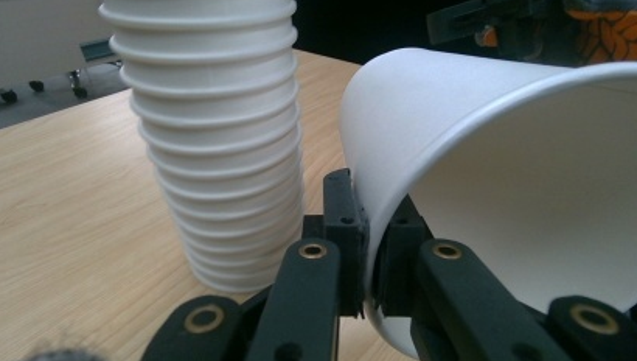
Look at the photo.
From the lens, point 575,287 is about 13 centimeters away.
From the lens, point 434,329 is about 7 centimeters away.
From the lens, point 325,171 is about 33 centimeters away.
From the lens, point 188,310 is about 6 centimeters away.
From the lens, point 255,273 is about 22 centimeters away.
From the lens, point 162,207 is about 29 centimeters away.
